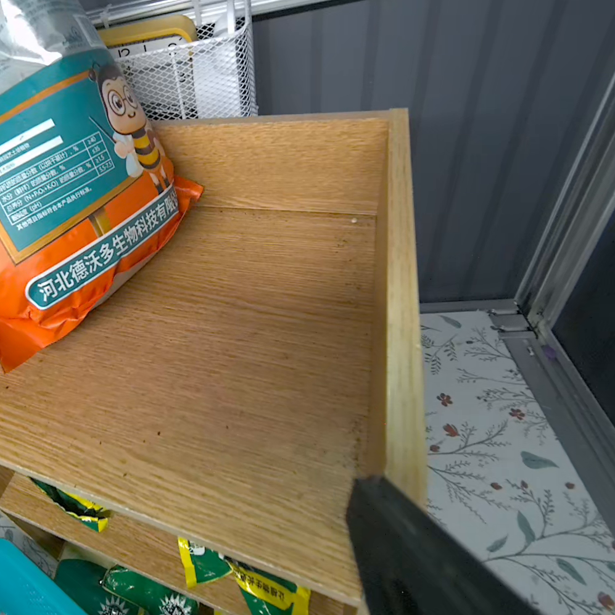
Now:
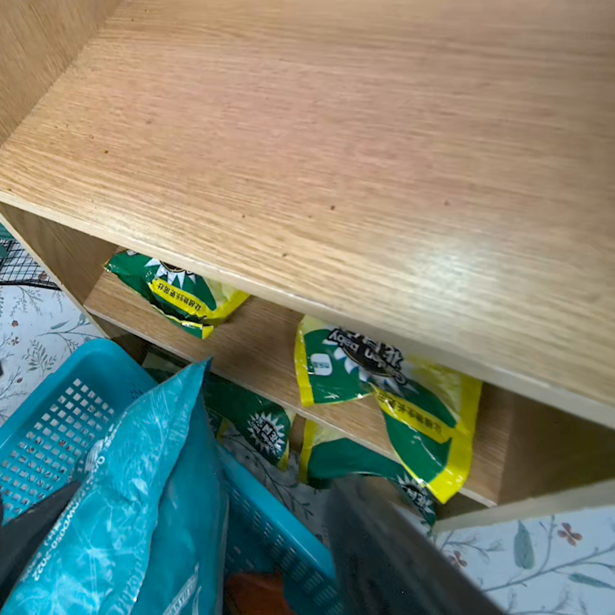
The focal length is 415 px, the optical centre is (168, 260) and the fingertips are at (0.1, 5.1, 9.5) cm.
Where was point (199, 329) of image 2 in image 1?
[95, 522]
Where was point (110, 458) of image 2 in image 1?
out of view
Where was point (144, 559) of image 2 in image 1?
out of view
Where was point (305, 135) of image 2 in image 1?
[146, 372]
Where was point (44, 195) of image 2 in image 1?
out of view
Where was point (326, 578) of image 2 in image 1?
out of view
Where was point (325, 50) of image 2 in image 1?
[164, 302]
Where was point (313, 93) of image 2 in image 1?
[154, 337]
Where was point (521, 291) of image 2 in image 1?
[263, 494]
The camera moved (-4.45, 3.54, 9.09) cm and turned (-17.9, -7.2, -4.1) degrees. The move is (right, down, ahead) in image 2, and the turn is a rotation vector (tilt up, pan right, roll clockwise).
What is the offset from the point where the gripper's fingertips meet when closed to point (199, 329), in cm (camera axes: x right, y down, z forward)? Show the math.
Same point in image 1: (95, 522)
Lens distortion: small
With the camera's turn undone = (95, 522) rotated by (17.9, 7.2, 4.1) degrees = (142, 361)
Disparity in x = 142 - 199 = -57 px
Pixels from centre = 142 - 168 = -26 px
Depth = (focal length * move right - pixels from centre * move ahead) / disparity = (415 * (-4.45) - (-26) * 9.09) / (-57) = (-1846.75 - (-236.34)) / (-57) = -1610.41 / (-57) = 28.3 cm
Right of the camera ~ 2.1 cm
Down from the camera ~ 4.3 cm
Offset = (right, down, depth) - fingertips = (2.1, 4.3, 28.3) - (0.1, 5.1, 9.5) = (2.0, -0.8, 18.8) cm
Would closing now pinch that exact spot? no
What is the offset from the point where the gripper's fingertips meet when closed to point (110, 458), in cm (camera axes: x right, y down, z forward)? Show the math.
Same point in image 1: out of view, so can't triangulate
Estimated depth ~ 18.3 cm
Right of the camera ~ -2.6 cm
Down from the camera ~ 8.1 cm
Offset = (right, down, depth) - fingertips = (-2.6, 8.1, 18.3) - (0.1, 5.1, 9.5) = (-2.7, 3.0, 8.8) cm
Would closing now pinch that exact spot? no
